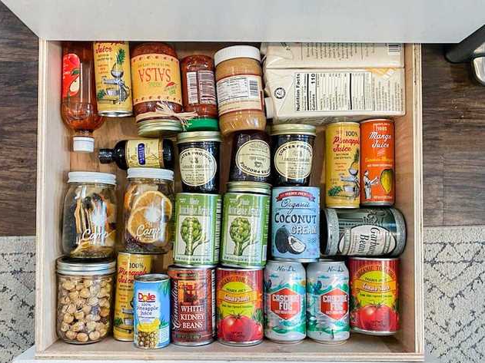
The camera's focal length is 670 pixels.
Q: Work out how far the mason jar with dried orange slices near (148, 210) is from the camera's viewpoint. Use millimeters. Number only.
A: 1016
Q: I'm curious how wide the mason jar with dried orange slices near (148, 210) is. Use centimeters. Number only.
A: 7.3
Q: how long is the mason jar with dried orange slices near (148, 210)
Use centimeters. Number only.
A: 12.8
